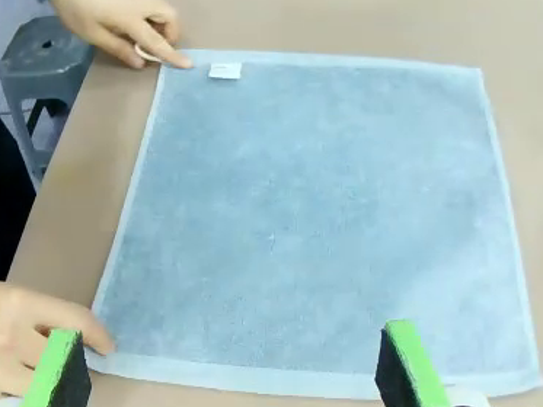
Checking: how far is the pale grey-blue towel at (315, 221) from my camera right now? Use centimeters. 42.8 cm
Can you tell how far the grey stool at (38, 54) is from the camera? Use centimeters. 129.0 cm
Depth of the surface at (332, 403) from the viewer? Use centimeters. 34.5 cm
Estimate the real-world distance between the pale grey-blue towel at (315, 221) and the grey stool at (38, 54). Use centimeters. 116.4 cm
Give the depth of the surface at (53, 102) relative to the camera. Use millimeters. 1590 mm
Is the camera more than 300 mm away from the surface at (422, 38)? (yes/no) yes
